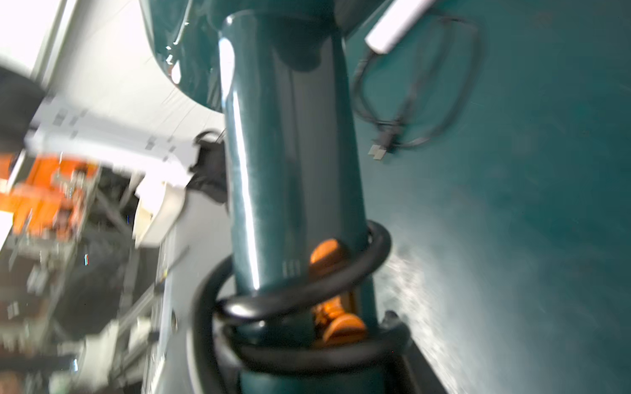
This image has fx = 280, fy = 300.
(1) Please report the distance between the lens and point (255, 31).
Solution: 0.069 m
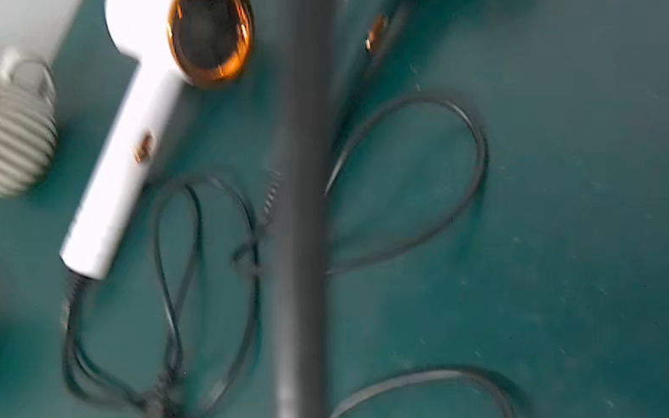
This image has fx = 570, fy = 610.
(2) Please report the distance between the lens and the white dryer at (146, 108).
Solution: 0.459 m
